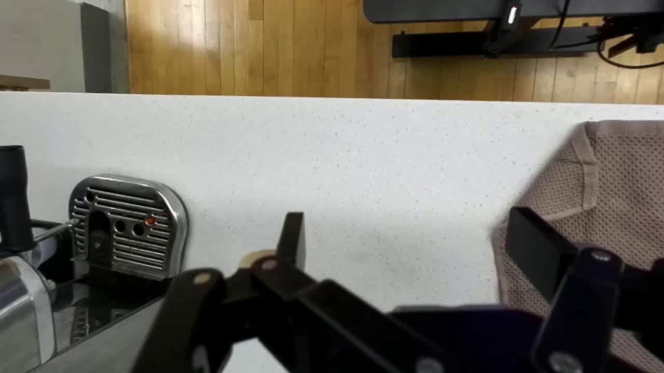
additional distance pixel 246,112 beyond pixel 592,117: 0.099 metres
camera depth of pixel 332,61: 1.375 metres
pixel 200,220/pixel 285,80 farther from lens: pixel 285,80
proximity winner pixel 537,48 vs pixel 206,41: pixel 537,48
